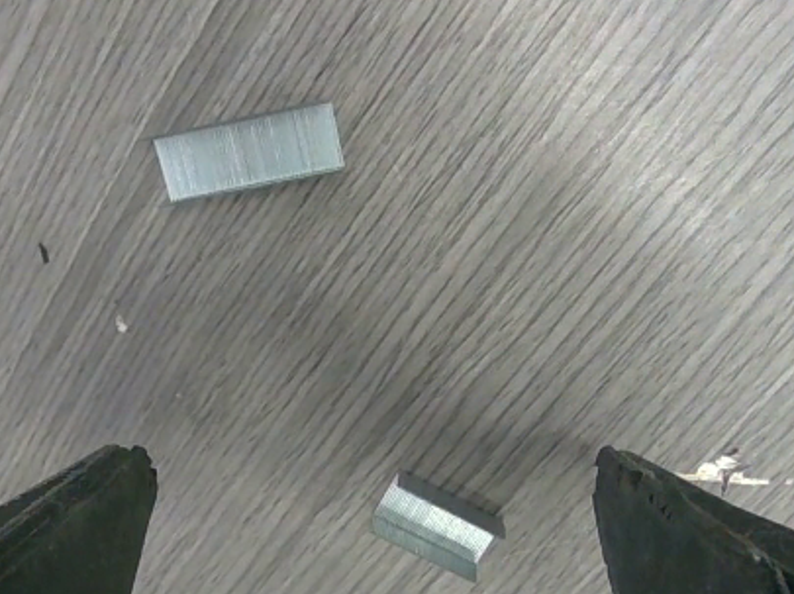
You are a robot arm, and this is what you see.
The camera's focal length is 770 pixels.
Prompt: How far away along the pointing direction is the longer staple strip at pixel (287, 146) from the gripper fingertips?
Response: Around 4.0 cm.

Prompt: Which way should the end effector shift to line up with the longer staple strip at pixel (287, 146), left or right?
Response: Left.

